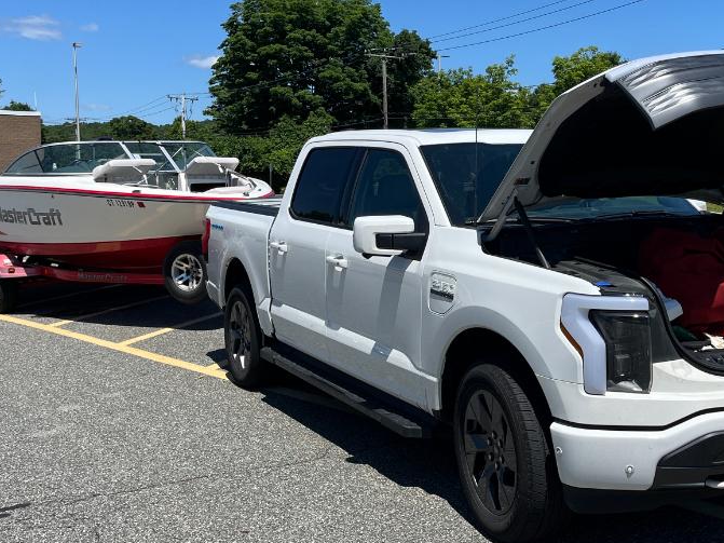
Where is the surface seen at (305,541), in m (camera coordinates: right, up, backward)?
(-0.26, -1.27, -4.02)

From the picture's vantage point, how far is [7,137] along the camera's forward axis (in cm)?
5568

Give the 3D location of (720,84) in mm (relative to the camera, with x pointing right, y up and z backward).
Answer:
(1417, 739, -3254)

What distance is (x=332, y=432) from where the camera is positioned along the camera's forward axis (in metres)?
5.69

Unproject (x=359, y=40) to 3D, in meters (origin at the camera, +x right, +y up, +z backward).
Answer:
(-0.14, 16.45, -60.17)

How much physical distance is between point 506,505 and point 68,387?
179 inches

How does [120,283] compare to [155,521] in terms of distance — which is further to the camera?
[120,283]

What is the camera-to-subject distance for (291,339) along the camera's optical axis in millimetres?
5855

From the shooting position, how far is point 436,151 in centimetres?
478

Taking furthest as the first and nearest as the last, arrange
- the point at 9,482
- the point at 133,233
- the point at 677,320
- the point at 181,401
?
the point at 133,233 > the point at 181,401 > the point at 9,482 > the point at 677,320

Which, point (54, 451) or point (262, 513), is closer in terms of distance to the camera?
point (262, 513)

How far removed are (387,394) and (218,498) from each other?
3.49 ft

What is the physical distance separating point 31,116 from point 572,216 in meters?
57.6

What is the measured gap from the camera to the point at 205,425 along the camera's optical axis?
5.95 m

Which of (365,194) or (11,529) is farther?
(365,194)

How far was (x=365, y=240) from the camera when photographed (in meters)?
4.30

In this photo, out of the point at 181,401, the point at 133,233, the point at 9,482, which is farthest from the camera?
the point at 133,233

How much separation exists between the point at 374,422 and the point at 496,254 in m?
2.32

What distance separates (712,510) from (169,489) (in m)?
2.88

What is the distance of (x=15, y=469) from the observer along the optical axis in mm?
5217

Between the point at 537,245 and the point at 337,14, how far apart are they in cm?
5840

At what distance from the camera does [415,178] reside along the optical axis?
15.2 feet

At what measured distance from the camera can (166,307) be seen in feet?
36.3
